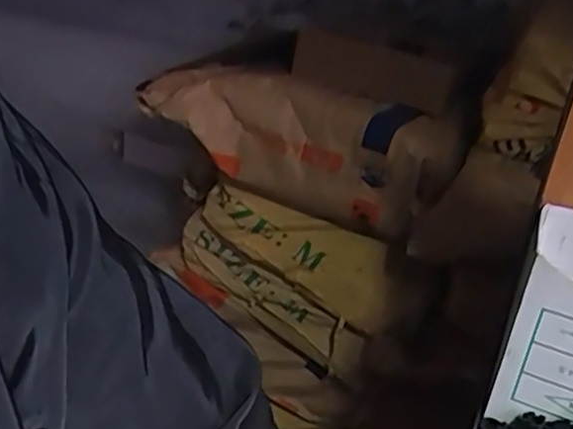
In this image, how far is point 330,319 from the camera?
1.11m

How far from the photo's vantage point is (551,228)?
461 millimetres

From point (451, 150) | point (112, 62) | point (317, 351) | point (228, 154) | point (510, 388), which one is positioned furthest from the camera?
point (112, 62)

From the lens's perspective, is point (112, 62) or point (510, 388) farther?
point (112, 62)

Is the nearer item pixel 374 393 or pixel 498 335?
pixel 498 335

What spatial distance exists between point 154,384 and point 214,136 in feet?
2.70

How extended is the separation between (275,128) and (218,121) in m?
0.11

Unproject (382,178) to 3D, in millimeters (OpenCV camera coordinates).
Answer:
(147, -55, 970)

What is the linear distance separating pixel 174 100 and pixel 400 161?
0.40 metres

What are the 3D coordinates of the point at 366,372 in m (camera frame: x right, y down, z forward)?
(0.138, 0.272, 1.088)

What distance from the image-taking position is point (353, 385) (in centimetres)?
112.1

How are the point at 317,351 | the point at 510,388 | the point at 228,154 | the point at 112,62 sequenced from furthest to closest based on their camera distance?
the point at 112,62 → the point at 317,351 → the point at 228,154 → the point at 510,388

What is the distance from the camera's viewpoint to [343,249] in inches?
41.13

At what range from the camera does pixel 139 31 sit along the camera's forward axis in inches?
62.65

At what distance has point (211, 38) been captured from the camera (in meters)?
1.53

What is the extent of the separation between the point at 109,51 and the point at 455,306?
3.602ft

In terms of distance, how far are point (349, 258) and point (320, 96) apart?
0.27m

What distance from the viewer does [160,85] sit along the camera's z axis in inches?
43.24

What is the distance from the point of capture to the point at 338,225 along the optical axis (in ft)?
3.41

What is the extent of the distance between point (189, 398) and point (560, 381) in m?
0.28

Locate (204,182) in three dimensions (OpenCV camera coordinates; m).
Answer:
(-0.177, -0.069, 1.359)

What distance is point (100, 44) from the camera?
161.6 centimetres
